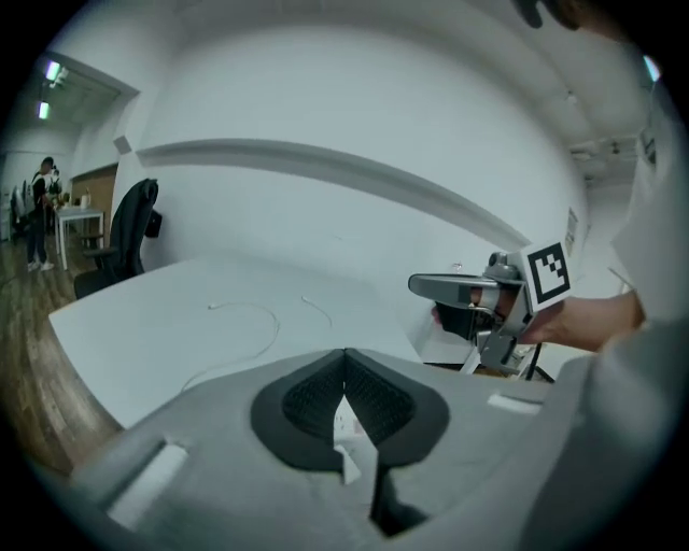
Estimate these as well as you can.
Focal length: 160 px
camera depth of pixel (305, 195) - 104cm
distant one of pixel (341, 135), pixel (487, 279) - pixel (341, 135)
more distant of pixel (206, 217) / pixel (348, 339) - pixel (206, 217)
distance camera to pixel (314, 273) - 99cm
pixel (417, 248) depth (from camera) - 111cm
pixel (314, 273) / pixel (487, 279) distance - 90cm
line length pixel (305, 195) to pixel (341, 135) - 45cm
